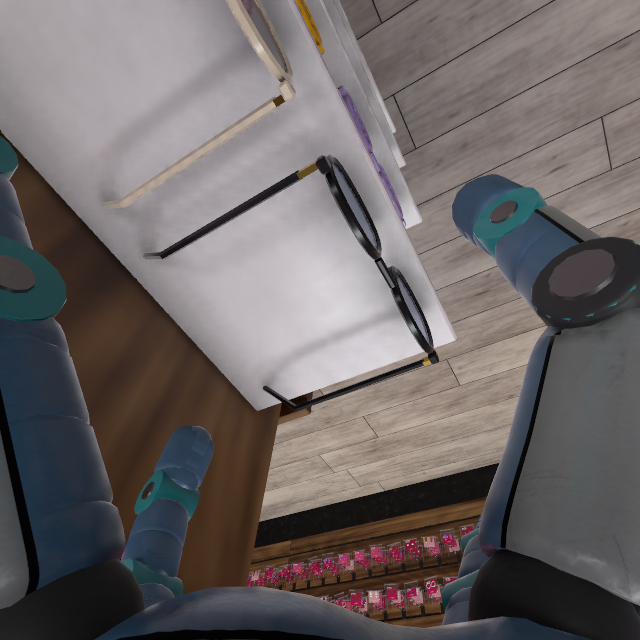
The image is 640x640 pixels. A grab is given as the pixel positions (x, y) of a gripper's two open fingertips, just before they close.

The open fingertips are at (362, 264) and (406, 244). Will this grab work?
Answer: Yes

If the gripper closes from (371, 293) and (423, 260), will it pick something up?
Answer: Yes

